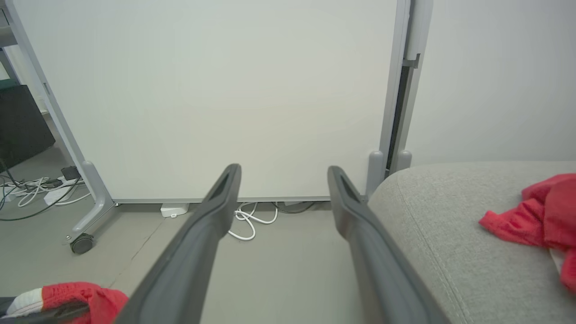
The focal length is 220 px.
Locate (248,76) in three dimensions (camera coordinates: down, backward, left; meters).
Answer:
(-0.220, -0.570, 0.096)

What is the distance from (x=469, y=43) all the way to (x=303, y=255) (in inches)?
26.99

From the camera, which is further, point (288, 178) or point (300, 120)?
point (288, 178)

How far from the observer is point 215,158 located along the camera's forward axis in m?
0.70

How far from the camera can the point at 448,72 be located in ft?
1.73

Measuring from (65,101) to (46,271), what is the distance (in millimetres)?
525

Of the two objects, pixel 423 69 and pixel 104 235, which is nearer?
pixel 423 69

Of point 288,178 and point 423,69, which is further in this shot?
point 288,178

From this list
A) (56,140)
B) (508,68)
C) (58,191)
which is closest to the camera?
(508,68)

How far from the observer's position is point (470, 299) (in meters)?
0.18

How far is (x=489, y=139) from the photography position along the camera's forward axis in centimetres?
60.3

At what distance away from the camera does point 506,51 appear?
49.2 centimetres

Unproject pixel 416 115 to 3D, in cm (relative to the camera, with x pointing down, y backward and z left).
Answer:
(-12.5, -59.1, -35.6)

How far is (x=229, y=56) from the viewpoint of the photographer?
548 mm

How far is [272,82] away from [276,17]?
0.479 feet

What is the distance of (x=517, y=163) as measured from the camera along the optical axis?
1.168ft

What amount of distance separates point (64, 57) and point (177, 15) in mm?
362

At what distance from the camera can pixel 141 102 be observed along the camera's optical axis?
0.62m

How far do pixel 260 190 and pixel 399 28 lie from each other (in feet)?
1.95

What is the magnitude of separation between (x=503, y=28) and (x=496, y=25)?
2.0cm

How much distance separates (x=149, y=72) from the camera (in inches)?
22.85

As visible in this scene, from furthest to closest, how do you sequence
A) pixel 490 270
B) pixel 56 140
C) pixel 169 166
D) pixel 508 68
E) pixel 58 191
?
pixel 56 140 → pixel 58 191 → pixel 169 166 → pixel 508 68 → pixel 490 270

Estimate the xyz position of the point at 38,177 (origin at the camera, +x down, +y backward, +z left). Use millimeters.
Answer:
(94, -1253, 1489)
